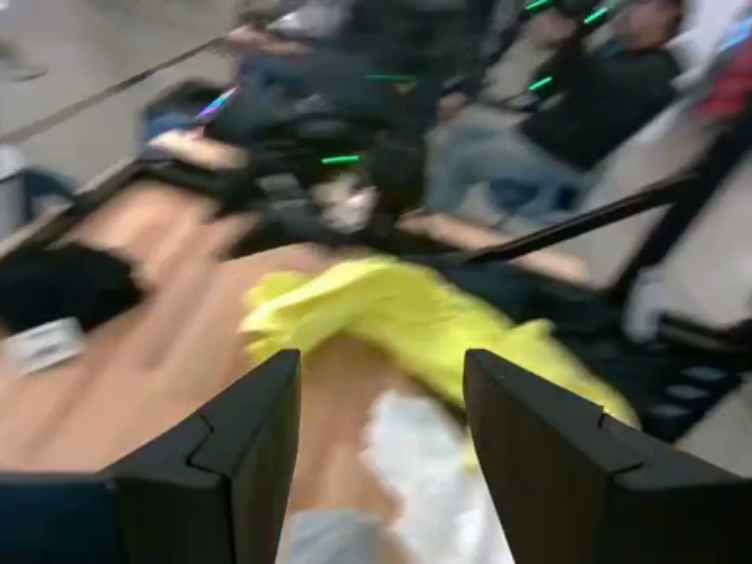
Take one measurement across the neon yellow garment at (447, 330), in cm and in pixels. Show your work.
True size ≈ 11.9 cm
Edges: (435, 389), (456, 288)
Size in pixels = √((456 - 435)² + (389 - 288)²) = 103 px
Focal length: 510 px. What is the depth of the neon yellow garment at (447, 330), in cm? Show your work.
Distance = focal length × true size / size in pixels = 510 × 11.9 / 103 = 58.9 cm
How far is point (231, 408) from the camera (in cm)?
7.6
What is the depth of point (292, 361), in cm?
9.8
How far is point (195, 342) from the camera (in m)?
0.531
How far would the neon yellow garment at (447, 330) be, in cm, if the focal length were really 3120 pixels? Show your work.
Distance = focal length × true size / size in pixels = 3120 × 11.9 / 103 = 360.5 cm
